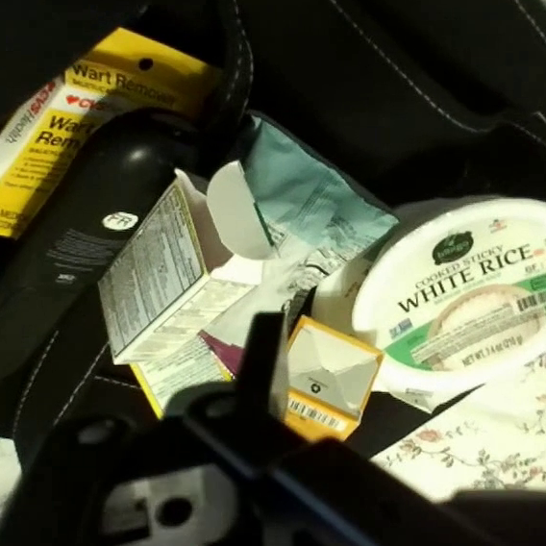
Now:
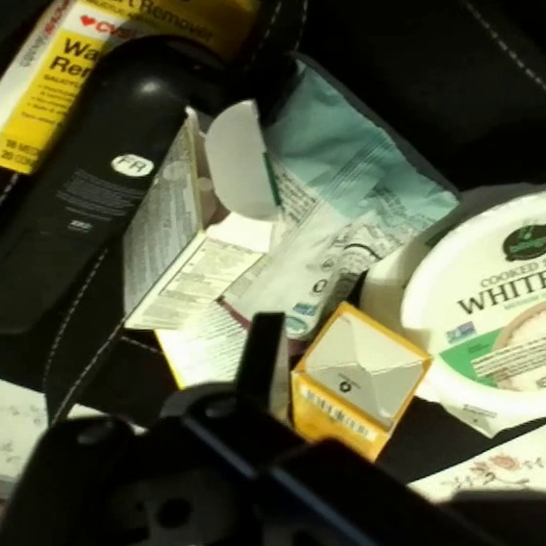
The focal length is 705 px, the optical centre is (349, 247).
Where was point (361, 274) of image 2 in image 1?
[311, 289]
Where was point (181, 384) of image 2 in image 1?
[155, 406]
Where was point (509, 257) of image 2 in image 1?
[437, 261]
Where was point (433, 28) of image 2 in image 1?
[355, 78]
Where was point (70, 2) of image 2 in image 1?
[57, 85]
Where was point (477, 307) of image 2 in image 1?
[413, 305]
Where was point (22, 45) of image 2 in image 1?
[7, 124]
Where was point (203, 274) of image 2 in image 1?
[199, 309]
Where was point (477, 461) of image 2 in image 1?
[407, 438]
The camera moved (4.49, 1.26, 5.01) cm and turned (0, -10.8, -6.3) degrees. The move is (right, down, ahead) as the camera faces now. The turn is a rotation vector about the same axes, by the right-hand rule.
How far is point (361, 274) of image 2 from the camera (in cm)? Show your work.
Match in image 1: (311, 289)
Lens distortion: small
Corrected for the turn = (311, 289) rotated by (0, 10.8, 6.3) degrees = (440, 292)
Disparity in x = 440 − 361 = 79 px
Pixels from centre = 440 − 349 = 91 px
Depth = (focal length × move right − pixels from centre × move ahead) / disparity = (705 × 4.49 − 91 × 5.01) / 79 = (3165.45 − 455.91) / 79 = 2709.54 / 79 = 34.3 cm
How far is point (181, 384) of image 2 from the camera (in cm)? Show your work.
Match in image 1: (155, 406)
Lens distortion: small
Corrected for the turn = (155, 406) rotated by (0, 10.8, 6.3) degrees = (277, 386)
Disparity in x = 277 − 181 = 96 px
Pixels from centre = 277 − 349 = -72 px
Depth = (focal length × move right − pixels from centre × move ahead) / disparity = (705 × 4.49 − (-72) × 5.01) / 96 = (3165.45 − (-360.72)) / 96 = 3526.17 / 96 = 36.7 cm
